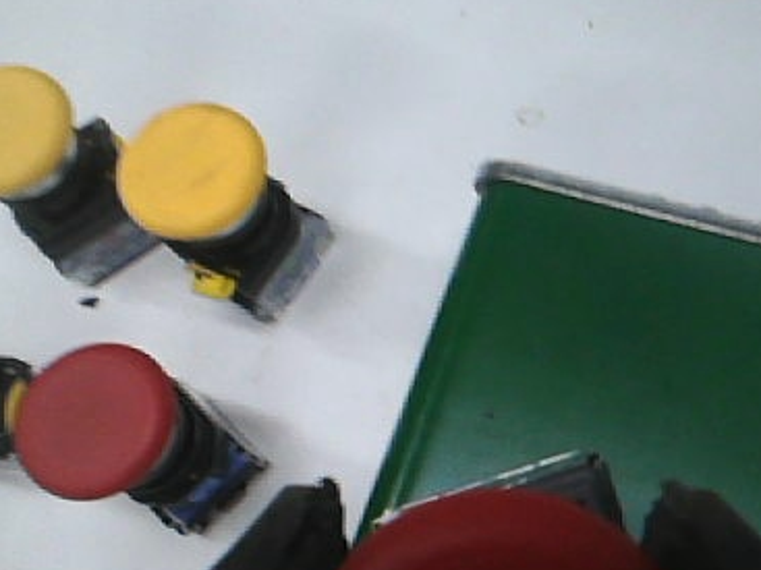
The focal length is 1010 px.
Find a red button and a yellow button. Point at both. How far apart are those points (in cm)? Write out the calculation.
Red button: at (100, 415), depth ≈ 24.1 cm
Yellow button: at (191, 177), depth ≈ 25.9 cm
Difference in the image plane ≈ 6.1 cm
Depth difference = 25.9 − 24.1 = 1.8 cm
Distance = √(difference in the image plane² + depth difference²) = √(6.1² + 1.8²) = 6.4 cm
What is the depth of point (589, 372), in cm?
24.2
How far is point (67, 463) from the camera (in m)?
0.24
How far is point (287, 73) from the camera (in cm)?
35.0
